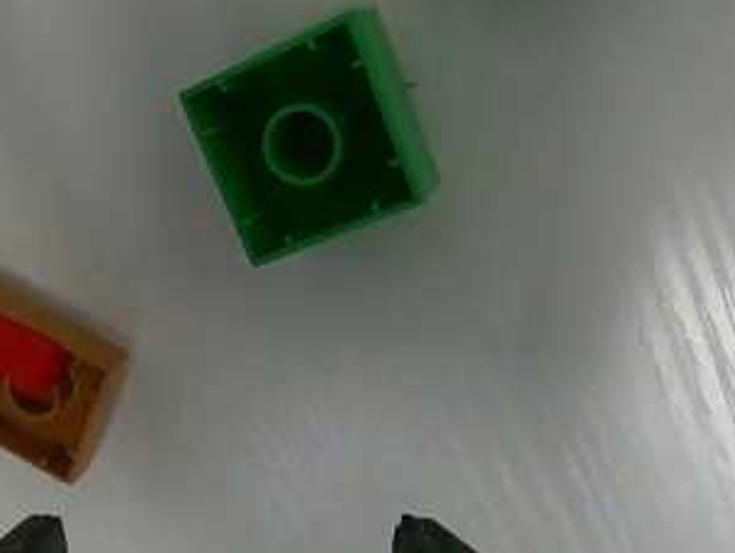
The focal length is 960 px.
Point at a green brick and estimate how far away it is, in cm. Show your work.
Position in the image: (310, 130)
Edges: (276, 50), (351, 226)
Apparent size = √((351 - 276)² + (226 - 50)²) = 191 px
Actual size ≈ 3.1 cm
Depth = focal length × actual size / apparent size = 960 × 3.1 / 191 = 15.6 cm
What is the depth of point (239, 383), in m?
0.20
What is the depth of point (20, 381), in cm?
19.5
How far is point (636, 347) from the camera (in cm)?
17.1
